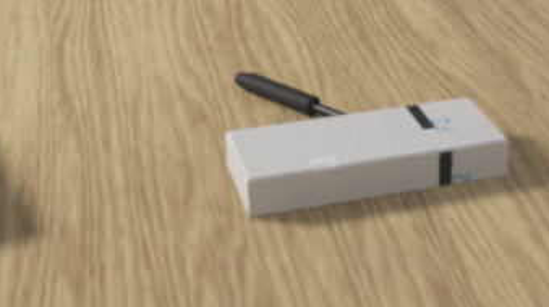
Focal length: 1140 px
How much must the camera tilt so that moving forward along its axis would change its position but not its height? 29 degrees
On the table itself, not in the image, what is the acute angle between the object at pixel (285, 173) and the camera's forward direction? 78 degrees
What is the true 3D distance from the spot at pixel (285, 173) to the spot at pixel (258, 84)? 8.4 cm
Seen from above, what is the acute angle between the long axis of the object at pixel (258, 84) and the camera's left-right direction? 44 degrees
